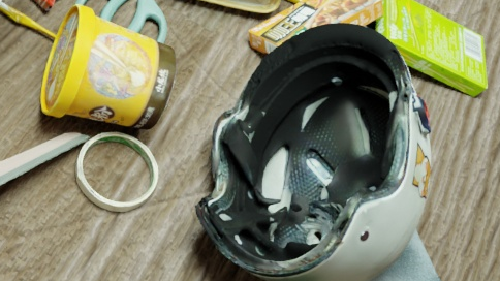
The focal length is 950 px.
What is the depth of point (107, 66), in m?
0.94
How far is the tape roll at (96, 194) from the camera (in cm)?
97.9
